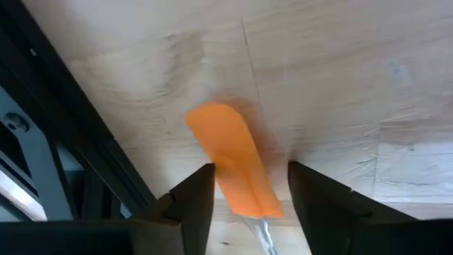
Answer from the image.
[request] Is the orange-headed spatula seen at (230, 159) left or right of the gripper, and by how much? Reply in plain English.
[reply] Relative to the jaws, the side-to-side position of the orange-headed spatula seen at (230, 159) is 0.9 cm to the left.
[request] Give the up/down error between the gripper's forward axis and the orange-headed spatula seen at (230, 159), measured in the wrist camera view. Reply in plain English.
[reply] From the hand camera's perspective, the orange-headed spatula seen at (230, 159) is offset from the gripper centerline by 0.5 cm up.
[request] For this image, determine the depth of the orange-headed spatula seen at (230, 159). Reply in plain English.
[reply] Measured from the camera, the orange-headed spatula seen at (230, 159) is 10.8 cm away.
